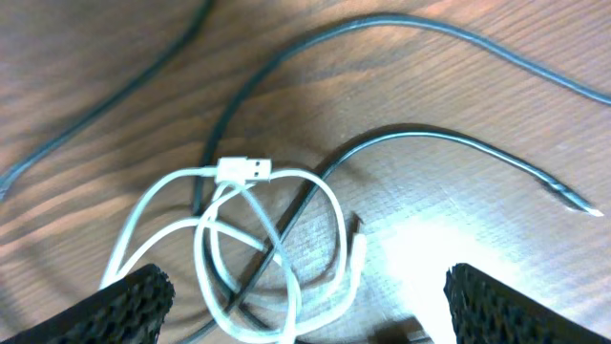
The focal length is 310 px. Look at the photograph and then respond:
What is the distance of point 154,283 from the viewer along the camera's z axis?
3.55 inches

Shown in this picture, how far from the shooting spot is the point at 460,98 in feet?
0.521

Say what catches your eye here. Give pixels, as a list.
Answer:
- white cord [242, 172]

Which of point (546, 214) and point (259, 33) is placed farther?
point (546, 214)

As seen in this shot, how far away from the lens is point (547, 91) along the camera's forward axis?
160mm

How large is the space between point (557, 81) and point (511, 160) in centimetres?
4.6

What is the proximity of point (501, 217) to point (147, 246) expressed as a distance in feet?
0.628

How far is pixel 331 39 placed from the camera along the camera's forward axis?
0.151 meters

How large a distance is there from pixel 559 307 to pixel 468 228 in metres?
0.077

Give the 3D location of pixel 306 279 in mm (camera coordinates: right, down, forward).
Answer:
(0, 59, 170)

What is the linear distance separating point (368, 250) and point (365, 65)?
0.319 feet

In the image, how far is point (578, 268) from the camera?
0.580ft

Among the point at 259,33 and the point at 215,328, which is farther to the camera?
the point at 215,328

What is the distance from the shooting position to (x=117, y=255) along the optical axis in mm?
163

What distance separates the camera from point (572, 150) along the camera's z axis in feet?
0.544

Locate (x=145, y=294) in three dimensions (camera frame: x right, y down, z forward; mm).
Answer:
(-45, 34, 85)

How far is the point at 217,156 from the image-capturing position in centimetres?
15.8
